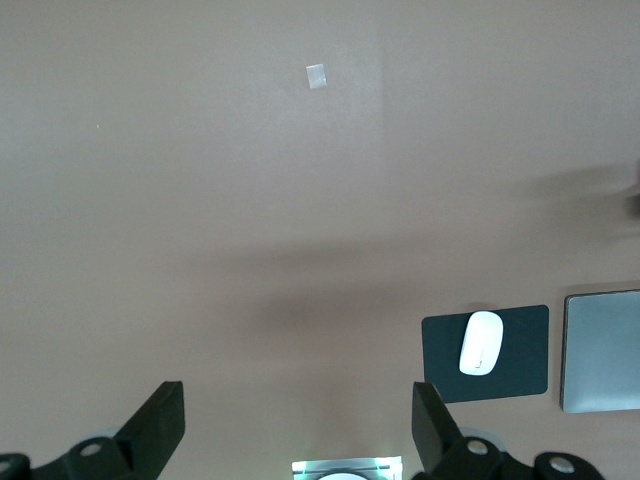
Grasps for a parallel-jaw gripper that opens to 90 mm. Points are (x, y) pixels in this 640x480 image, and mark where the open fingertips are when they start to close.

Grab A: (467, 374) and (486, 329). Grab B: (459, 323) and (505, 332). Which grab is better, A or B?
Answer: B

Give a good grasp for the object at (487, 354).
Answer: [[454, 337], [504, 342]]

